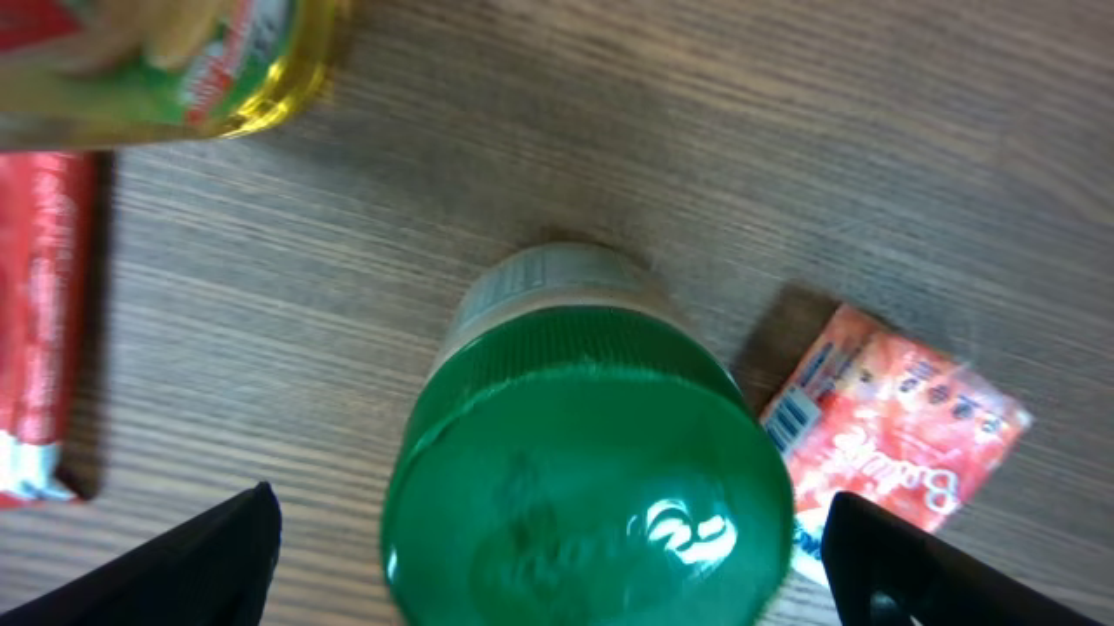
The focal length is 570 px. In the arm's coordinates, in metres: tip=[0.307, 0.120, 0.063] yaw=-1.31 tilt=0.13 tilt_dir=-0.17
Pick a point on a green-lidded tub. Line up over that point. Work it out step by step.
Green-lidded tub: at (589, 498)
Where the gripper would land: (550, 518)
Offset right in the picture: about 0.005 m
Offset up in the picture: about 0.014 m
Picture right, in the arm's axes = (cos(yaw), sin(yaw)) = (cos(-1.31), sin(-1.31)) = (0.258, -0.966)
Picture up, in the arm's axes = (-sin(yaw), cos(yaw)) = (0.966, 0.258)
Move = offset right * picture right + offset up * picture up = 0.005 * (0.258, -0.966) + 0.014 * (0.966, 0.258) = (0.015, -0.001) m
Target = tip + move = (0.307, 0.120) + (0.015, -0.001) = (0.322, 0.119) m
Distance to move = sqrt(0.015^2 + (-0.001)^2) = 0.015 m
Lined up before moving (within 0.02 m)? 0.015 < 0.02, so yes
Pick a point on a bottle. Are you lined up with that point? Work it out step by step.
Bottle: at (126, 70)
Where the gripper would land: (550, 518)
Offset right in the picture: about -0.062 m
Offset up in the picture: about 0.070 m
Picture right, in the arm's axes = (cos(yaw), sin(yaw)) = (cos(-1.31), sin(-1.31)) = (0.258, -0.966)
Picture up, in the arm's axes = (-sin(yaw), cos(yaw)) = (0.966, 0.258)
Move = offset right * picture right + offset up * picture up = -0.062 * (0.258, -0.966) + 0.070 * (0.966, 0.258) = (0.052, 0.078) m
Target = tip + move = (0.307, 0.120) + (0.052, 0.078) = (0.359, 0.198) m
Distance to move = sqrt(0.052^2 + 0.078^2) = 0.094 m
Lined up (within 0.02 m)? 0.094 >= 0.02, so no
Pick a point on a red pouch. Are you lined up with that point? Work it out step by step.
Red pouch: at (892, 426)
Where the gripper would land: (550, 518)
Offset right in the picture: about 0.092 m
Offset up in the picture: about -0.011 m (as if seen from straight overhead; perspective puts the point's pixel above the landing spot)
Picture right, in the arm's axes = (cos(yaw), sin(yaw)) = (cos(-1.31), sin(-1.31)) = (0.258, -0.966)
Picture up, in the arm's axes = (-sin(yaw), cos(yaw)) = (0.966, 0.258)
Move = offset right * picture right + offset up * picture up = 0.092 * (0.258, -0.966) + (-0.011) * (0.966, 0.258) = (0.013, -0.092) m
Target = tip + move = (0.307, 0.120) + (0.013, -0.092) = (0.320, 0.028) m
Distance to move = sqrt(0.013^2 + (-0.092)^2) = 0.093 m
Lined up (within 0.02 m)? 0.093 >= 0.02, so no
